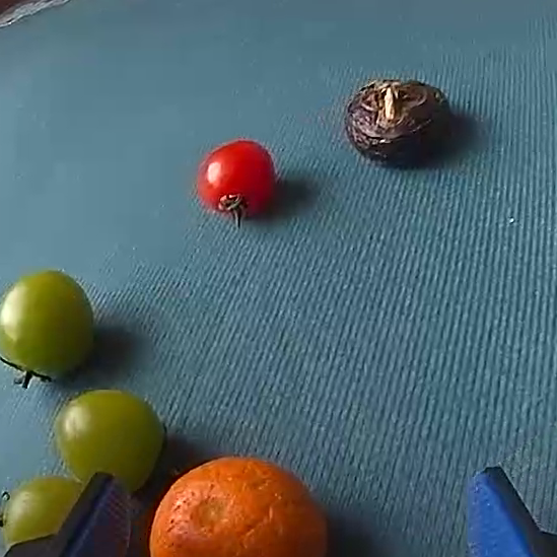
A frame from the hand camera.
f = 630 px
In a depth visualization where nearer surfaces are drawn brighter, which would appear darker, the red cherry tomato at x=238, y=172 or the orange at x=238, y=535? The red cherry tomato
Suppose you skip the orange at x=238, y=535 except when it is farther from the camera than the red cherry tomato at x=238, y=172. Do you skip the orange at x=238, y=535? Yes
